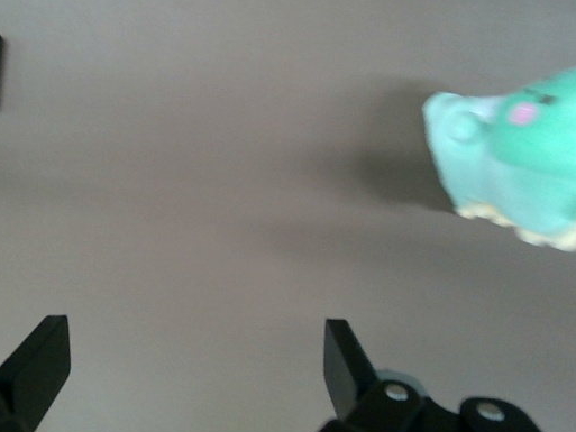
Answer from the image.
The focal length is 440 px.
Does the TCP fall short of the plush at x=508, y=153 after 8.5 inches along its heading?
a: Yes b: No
b
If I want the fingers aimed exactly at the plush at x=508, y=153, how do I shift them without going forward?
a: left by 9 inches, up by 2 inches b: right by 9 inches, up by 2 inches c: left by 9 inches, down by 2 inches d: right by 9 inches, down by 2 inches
b
